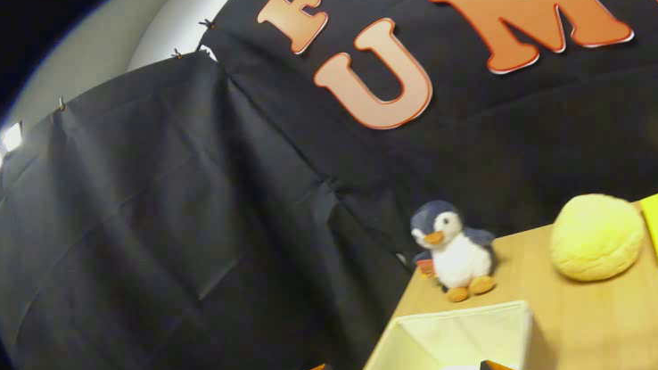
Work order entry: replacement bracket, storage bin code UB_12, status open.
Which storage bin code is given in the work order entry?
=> The storage bin code is UB_12.
Report the depth value at the cream fabric storage box located at column 449, row 335. Report lengths in centimetres. Number only.
=> 29.7
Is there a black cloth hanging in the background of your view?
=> Yes, there is.
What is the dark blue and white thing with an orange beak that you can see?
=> A plush penguin
Tell me which of the round yellow plush located at column 596, row 237 and the plush penguin located at column 454, row 250 sits nearer to the lens.
=> round yellow plush
How far into the scene is the wooden table located at column 628, row 326, counting from the camera? Report lengths in centimetres. Number only.
=> 18.8
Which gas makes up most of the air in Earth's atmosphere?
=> Nitrogen
What is the depth value of the spot at pixel column 157, row 286? Report lengths in centimetres. Number only.
=> 66.6
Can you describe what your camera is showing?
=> A tilted view shows a plush toy bird, a fuzzy yellow ball-like object and a cream container on a light wooden surface, with a dark curtain bearing orange letters behind them.
